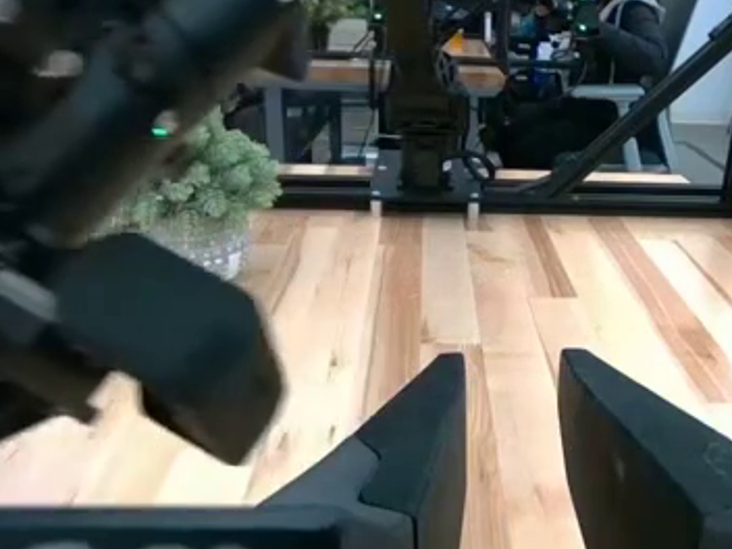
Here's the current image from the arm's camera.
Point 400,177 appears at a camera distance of 77.4 cm.
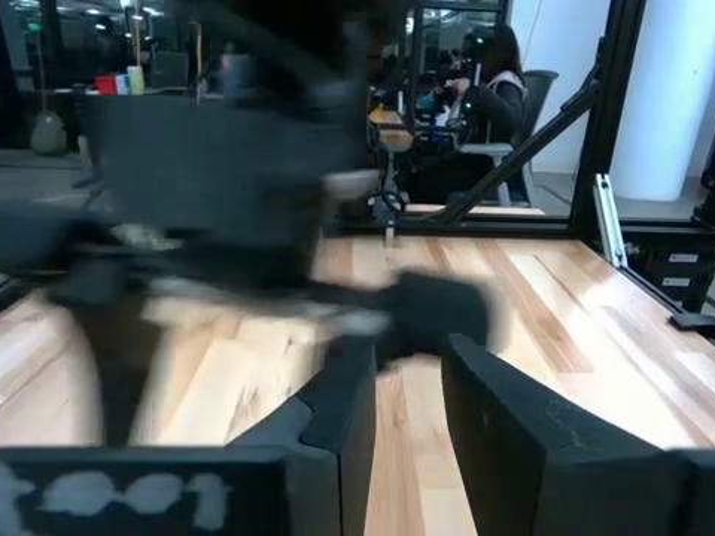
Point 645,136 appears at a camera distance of 353.5 cm.
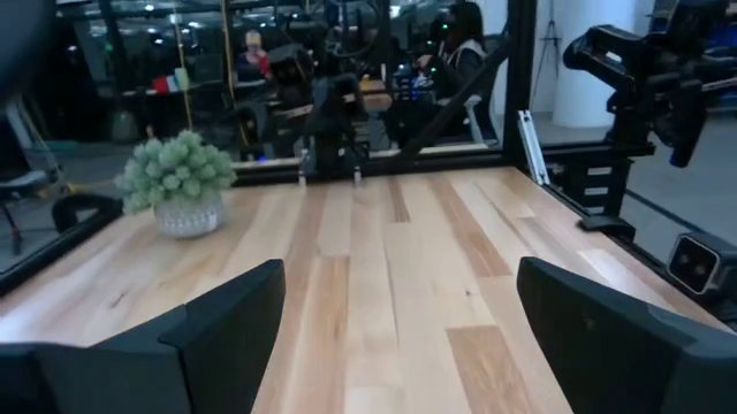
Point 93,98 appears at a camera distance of 429.0 cm.
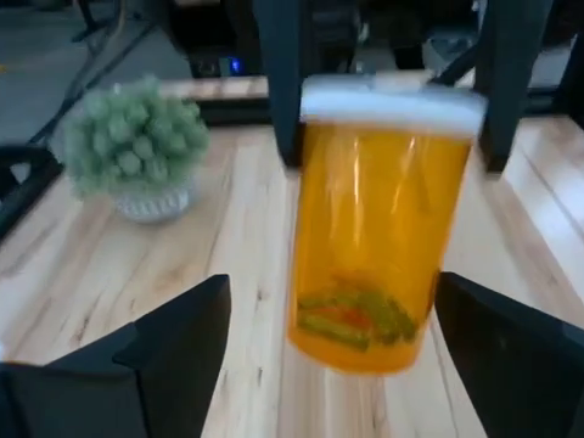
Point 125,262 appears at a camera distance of 41.1 cm.
